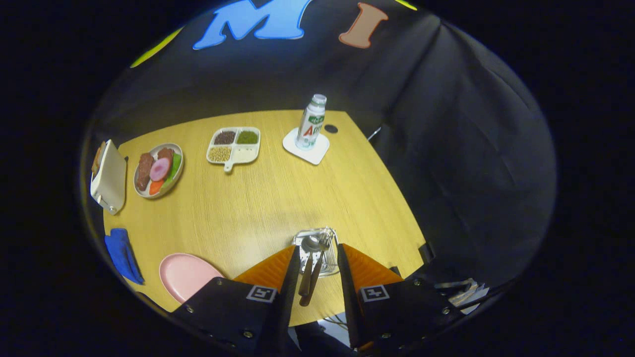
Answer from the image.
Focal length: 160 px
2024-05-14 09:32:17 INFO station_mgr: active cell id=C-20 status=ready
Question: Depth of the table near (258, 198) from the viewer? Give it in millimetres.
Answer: 378 millimetres

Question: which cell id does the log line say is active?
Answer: The active cell id is C-20.

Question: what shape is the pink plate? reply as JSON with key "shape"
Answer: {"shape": "oval"}

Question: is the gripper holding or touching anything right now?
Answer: It looks like the dark-handled utensils are between the jaws, but I can't tell if they're actually gripped.

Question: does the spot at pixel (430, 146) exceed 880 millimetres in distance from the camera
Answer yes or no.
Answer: no

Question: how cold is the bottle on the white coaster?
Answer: Can't tell from a photo.

